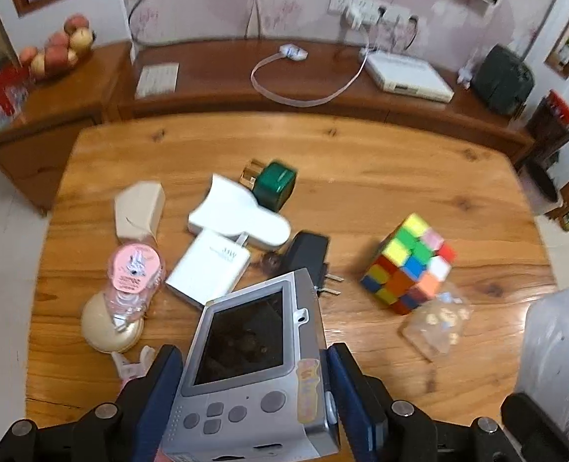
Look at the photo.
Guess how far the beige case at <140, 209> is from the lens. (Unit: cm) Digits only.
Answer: 24.3
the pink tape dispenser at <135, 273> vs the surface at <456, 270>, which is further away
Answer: surface at <456, 270>
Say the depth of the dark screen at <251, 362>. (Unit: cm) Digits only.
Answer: 9.8
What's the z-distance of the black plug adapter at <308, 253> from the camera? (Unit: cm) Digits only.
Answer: 24.4
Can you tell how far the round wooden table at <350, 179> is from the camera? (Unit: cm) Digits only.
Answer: 32.3
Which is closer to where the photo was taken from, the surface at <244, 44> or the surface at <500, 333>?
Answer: surface at <500, 333>
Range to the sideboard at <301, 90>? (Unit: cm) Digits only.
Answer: 85.4
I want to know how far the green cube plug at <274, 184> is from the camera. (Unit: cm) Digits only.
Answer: 25.7
